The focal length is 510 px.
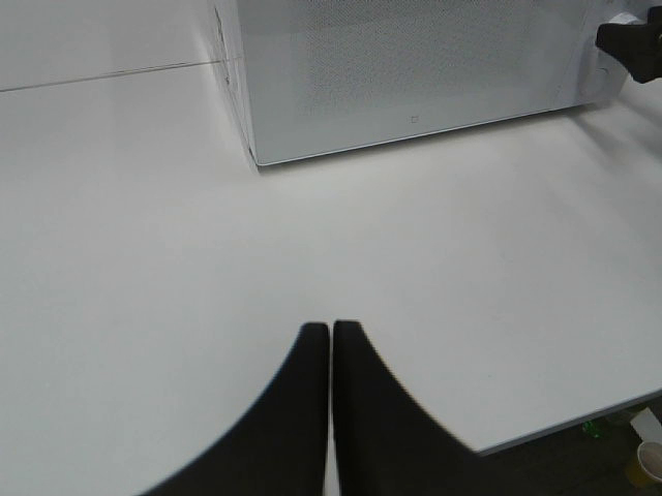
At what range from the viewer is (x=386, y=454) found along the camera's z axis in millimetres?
67

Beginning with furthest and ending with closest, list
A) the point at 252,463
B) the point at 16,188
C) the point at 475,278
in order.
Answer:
the point at 16,188
the point at 475,278
the point at 252,463

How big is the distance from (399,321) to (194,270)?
183 millimetres

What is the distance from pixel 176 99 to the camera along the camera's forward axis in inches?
24.46

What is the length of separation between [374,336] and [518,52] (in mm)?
315

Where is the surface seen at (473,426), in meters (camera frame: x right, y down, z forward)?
(0.101, 0.141, 0.360)

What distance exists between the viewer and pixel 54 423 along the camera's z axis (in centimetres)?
36.1

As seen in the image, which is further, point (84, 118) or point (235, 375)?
point (84, 118)

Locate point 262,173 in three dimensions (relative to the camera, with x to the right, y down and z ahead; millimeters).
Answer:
(-70, -55, 534)

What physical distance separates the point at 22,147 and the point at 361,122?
370 millimetres

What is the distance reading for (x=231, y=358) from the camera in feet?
1.292

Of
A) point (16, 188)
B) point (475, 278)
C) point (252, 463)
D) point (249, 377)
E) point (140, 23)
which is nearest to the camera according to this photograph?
point (252, 463)

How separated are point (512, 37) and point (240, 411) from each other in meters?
0.411

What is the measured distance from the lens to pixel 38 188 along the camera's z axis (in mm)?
519

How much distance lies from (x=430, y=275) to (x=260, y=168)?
21.2 centimetres

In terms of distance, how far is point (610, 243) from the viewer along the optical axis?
471 millimetres

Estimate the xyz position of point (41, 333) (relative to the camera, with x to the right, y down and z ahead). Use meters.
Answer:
(-0.228, 0.086, 0.409)

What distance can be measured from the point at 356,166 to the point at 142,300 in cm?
24.9

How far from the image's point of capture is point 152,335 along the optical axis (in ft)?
1.335

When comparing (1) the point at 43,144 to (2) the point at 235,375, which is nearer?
(2) the point at 235,375

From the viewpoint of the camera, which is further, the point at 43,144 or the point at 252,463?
the point at 43,144

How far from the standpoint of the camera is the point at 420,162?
0.545m

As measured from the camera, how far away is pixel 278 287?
0.437 metres
